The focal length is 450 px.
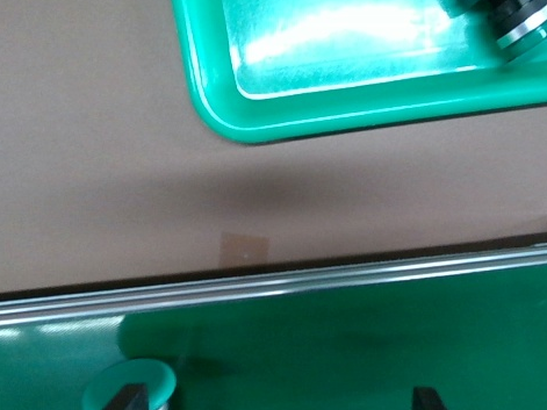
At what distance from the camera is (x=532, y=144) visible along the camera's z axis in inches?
9.73

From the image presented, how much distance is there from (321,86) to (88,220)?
0.159m

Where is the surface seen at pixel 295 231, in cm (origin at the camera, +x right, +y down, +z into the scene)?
(1.4, 1.6, 27.0)

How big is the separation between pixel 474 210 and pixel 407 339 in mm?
100

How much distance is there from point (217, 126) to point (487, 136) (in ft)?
0.493

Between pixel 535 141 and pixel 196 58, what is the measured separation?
0.192m

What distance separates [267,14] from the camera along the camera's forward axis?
24.6 cm

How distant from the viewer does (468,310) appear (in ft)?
0.644

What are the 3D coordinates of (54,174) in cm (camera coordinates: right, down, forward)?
(-12.8, -1.7, 27.7)

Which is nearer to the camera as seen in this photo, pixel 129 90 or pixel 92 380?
pixel 92 380

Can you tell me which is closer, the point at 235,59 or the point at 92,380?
the point at 92,380

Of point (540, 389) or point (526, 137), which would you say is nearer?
point (540, 389)

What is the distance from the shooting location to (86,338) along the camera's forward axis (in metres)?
0.215

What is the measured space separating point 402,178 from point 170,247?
0.146 m

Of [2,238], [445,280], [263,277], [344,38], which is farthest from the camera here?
[2,238]

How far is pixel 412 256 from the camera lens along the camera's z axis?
266mm

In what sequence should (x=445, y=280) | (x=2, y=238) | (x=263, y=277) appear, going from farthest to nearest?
(x=2, y=238) > (x=263, y=277) > (x=445, y=280)

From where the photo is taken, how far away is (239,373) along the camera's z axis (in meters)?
0.212

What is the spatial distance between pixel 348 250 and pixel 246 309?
0.290ft

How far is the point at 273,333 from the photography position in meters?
0.207

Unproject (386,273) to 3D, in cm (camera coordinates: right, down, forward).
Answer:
(5.2, 3.2, 20.3)

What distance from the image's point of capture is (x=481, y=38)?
23.8 cm

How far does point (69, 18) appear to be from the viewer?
0.848 feet
